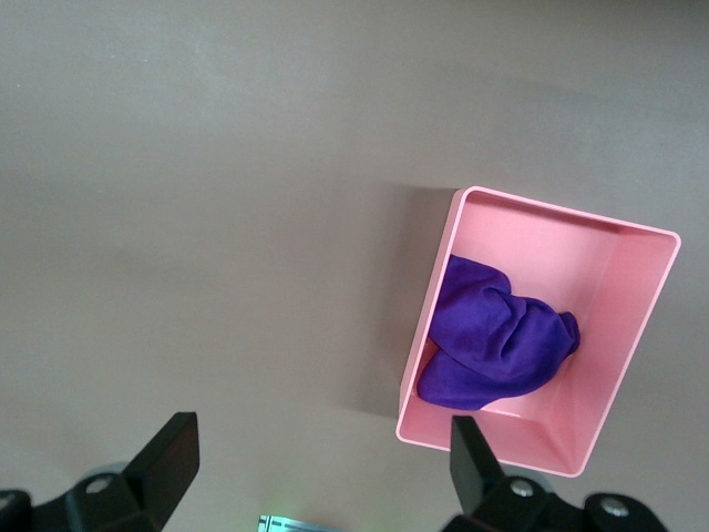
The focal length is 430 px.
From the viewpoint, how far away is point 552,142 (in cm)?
53.4

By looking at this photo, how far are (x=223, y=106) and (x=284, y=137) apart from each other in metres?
0.085

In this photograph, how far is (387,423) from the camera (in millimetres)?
650

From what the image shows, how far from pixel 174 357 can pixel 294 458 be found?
0.243 meters

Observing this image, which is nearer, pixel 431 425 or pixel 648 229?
pixel 648 229

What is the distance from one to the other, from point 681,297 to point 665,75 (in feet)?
0.946

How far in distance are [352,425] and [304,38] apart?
539mm

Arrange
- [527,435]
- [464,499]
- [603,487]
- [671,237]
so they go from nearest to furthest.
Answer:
[464,499], [671,237], [527,435], [603,487]

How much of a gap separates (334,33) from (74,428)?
704 mm

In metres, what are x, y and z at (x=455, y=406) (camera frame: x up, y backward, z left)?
(-0.200, -0.616, -0.142)

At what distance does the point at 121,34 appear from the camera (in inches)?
20.63

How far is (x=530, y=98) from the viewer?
52.2 centimetres

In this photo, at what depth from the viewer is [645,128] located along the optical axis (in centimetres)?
52.4

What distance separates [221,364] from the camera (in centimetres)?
63.5

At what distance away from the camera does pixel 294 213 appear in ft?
1.870

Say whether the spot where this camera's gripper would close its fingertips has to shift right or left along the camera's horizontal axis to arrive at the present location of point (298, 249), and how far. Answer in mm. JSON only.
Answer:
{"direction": "left", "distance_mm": 69}

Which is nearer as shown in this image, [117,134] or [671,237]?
[671,237]

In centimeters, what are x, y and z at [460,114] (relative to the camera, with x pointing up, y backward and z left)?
(19.0, -53.0, -12.8)

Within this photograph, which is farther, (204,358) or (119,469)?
(119,469)

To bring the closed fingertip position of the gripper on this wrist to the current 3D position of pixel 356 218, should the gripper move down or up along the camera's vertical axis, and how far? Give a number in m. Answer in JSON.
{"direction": "up", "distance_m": 0.124}

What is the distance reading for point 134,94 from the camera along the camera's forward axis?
0.541m

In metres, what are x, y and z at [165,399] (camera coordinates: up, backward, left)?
(-0.203, -0.656, 0.295)

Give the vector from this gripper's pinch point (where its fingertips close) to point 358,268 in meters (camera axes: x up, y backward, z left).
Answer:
(0.058, -0.423, -0.012)

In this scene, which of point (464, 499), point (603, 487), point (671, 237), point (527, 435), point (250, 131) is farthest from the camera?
point (603, 487)

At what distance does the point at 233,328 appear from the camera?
61.9cm

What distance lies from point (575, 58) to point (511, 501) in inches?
21.96

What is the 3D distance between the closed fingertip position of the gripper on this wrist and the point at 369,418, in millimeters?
514
